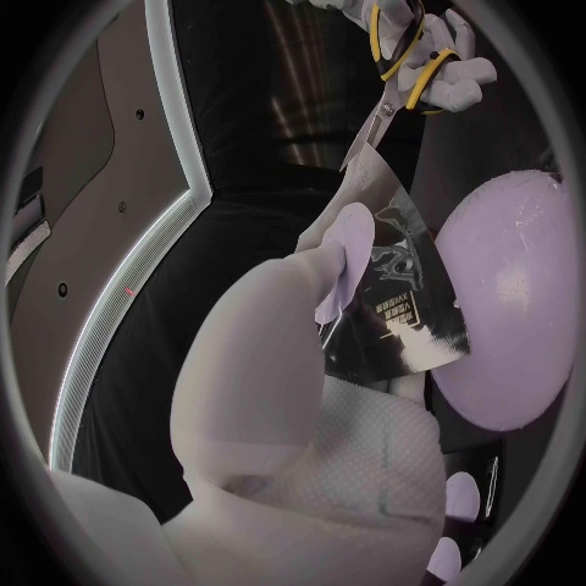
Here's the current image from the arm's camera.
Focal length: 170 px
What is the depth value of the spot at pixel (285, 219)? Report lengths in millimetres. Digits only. 1102
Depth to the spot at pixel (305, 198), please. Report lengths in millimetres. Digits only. 1149
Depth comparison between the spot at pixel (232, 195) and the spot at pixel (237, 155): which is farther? spot at pixel (232, 195)
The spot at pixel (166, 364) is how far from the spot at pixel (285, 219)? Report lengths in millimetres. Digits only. 1020
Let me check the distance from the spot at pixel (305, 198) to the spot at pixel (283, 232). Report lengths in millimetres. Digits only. 317
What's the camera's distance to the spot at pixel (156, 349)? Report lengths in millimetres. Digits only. 721
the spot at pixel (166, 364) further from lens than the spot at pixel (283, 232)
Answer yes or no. no
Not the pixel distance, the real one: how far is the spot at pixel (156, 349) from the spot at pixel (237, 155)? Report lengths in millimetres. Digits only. 1267
